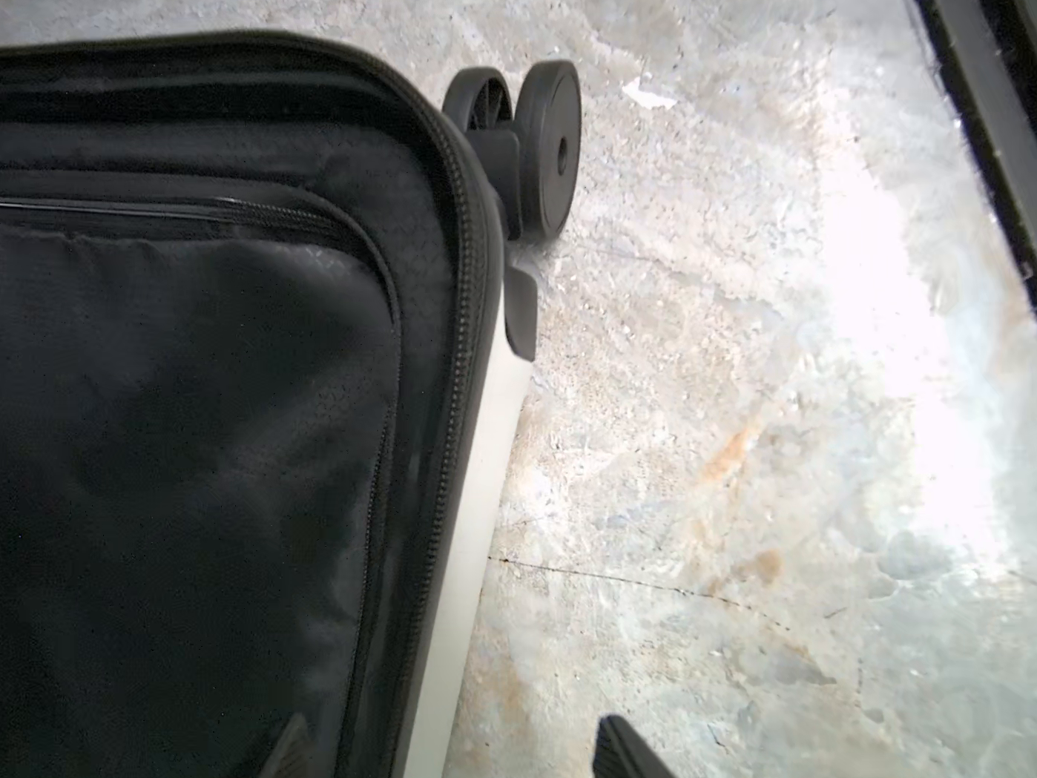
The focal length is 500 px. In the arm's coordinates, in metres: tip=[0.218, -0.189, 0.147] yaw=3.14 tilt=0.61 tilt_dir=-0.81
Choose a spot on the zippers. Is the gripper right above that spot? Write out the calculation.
Zippers: pixel (459, 340)
Spot straight below the gripper: (587, 554)
Gap right in the picture ≈ -0.006 m
Gap up in the picture ≈ 0.071 m
Picture right, in the arm's axes = (cos(yaw), sin(yaw)) = (cos(3.14), sin(3.14)) = (-1.000, 0.002)
Picture up, in the arm's axes = (-sin(yaw), cos(yaw)) = (-0.002, -1.000)
Move = gap right × picture right + gap up × picture up = -0.006 × (-1.000, 0.002) + 0.071 × (-0.002, -1.000) = (0.006, -0.071) m
Target = tip + move = (0.218, -0.189) + (0.006, -0.071) = (0.224, -0.260) m
Distance to move = √(0.006² + (-0.071)²) = 0.071 m
Lined up (within 0.02 m)? 0.071 ≥ 0.02, so no
